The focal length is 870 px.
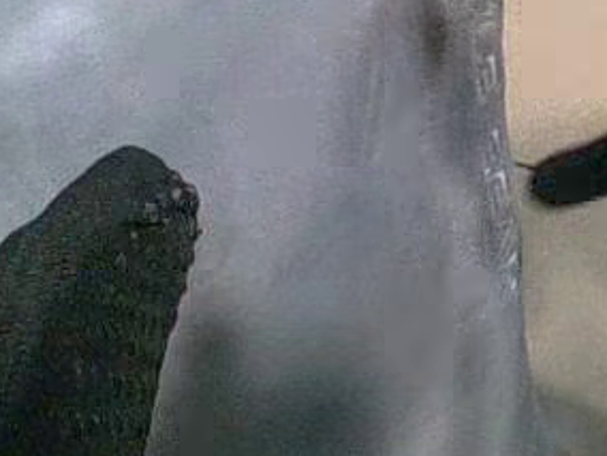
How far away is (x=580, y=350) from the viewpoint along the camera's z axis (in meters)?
0.515

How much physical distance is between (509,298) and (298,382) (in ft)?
0.318

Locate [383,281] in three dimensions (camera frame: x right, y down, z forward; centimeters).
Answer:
(2.5, 1.6, 27.1)

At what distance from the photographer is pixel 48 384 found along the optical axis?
72 millimetres

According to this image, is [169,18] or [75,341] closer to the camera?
[75,341]

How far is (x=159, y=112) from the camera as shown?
23.8 centimetres

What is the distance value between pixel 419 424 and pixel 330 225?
0.075m

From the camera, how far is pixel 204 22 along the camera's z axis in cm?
24.7

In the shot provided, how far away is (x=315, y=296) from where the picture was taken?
25.7 cm

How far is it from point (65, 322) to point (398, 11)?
210 millimetres

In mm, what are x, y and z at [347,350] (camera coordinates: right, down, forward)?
(14, 36, 265)

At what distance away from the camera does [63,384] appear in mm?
75

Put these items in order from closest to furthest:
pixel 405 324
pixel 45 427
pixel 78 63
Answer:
1. pixel 45 427
2. pixel 78 63
3. pixel 405 324

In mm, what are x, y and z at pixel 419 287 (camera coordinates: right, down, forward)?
(38, 19, 281)

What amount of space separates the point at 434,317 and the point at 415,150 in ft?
0.182

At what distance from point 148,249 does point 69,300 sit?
0.060 feet

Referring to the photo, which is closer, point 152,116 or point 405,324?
point 152,116

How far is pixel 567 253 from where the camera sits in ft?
1.751

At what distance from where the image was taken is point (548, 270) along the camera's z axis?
52.9 cm

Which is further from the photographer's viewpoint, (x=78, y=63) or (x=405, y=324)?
(x=405, y=324)

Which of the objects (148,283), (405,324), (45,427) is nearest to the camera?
(45,427)

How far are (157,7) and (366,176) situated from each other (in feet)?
0.257

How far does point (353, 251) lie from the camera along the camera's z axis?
26.4cm
